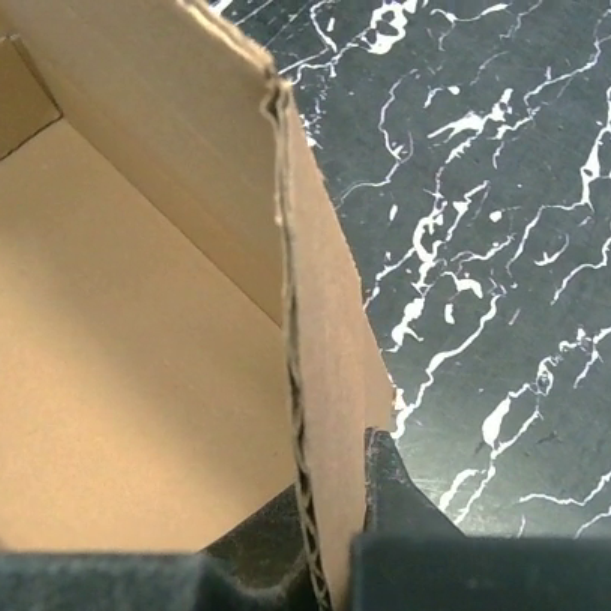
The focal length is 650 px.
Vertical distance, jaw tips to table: 18.3 cm
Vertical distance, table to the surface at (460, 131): 0.0 cm
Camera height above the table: 33.1 cm
